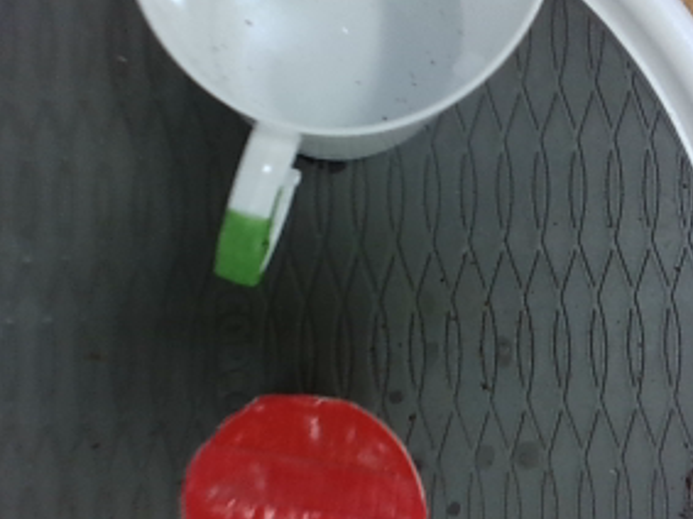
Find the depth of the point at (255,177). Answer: Somewhere near 13.1 cm.
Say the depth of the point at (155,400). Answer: It's roughly 20.2 cm from the lens.
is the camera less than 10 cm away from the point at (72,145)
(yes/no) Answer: No
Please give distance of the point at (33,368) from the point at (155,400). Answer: Just about 3.4 cm.
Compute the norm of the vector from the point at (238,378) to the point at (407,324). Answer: Best guess: 4.8 cm.
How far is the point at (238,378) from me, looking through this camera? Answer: I'd estimate 20.3 cm.
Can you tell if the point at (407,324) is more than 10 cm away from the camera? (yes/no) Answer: Yes
